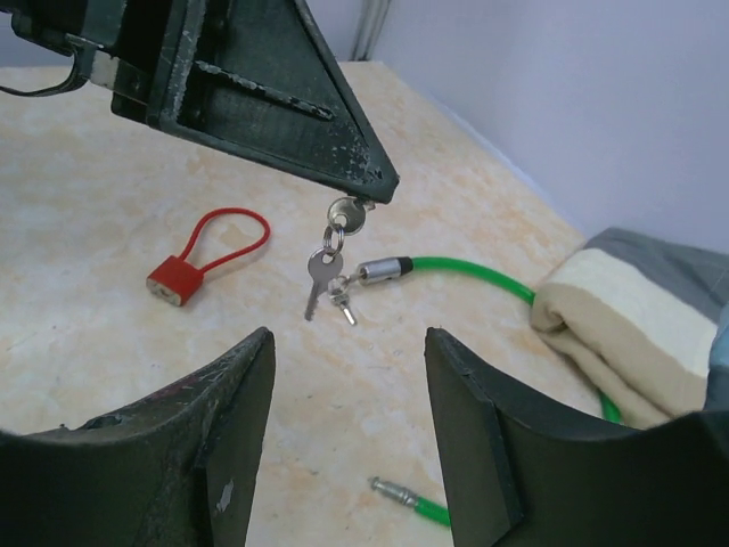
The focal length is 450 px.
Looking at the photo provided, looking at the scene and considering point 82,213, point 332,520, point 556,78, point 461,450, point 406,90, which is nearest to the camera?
point 461,450

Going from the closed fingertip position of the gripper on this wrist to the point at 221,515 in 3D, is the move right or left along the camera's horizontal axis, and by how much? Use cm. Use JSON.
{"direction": "left", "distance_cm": 2.5}

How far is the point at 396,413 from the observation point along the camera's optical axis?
36.2 centimetres

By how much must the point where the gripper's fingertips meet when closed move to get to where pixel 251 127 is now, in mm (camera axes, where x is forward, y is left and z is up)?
(7, 36, 73)

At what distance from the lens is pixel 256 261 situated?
42.1cm

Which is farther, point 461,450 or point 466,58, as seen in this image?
point 466,58

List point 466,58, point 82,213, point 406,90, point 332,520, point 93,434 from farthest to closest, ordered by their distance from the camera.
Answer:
point 406,90 → point 466,58 → point 82,213 → point 332,520 → point 93,434

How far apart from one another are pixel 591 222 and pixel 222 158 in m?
0.513

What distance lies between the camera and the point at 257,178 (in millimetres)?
502

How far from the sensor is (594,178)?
623 mm

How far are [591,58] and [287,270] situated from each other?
49.1 cm

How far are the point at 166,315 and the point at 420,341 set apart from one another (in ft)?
0.729

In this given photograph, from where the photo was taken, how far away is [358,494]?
0.311 m

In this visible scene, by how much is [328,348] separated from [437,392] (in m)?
0.261

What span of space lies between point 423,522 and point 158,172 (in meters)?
0.406

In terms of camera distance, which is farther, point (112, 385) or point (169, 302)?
point (169, 302)

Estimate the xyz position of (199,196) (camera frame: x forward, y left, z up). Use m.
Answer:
(0.454, 0.168, 0.082)

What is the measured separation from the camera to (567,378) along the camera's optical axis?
446 mm

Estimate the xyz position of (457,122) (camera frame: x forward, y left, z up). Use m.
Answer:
(0.754, -0.158, 0.262)

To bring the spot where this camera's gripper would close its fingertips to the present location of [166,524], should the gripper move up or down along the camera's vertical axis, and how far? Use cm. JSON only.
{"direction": "down", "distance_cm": 1.7}

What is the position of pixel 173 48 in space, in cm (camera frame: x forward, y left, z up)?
(13.8, 5.9, 7.1)

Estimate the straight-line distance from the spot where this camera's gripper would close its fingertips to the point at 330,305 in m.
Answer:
0.266

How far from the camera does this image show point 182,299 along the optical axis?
356 mm

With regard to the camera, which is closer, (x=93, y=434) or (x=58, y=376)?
(x=93, y=434)

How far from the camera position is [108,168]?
1.449 ft

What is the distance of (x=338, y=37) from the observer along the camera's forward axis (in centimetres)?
81.5

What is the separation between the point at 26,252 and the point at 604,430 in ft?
1.389
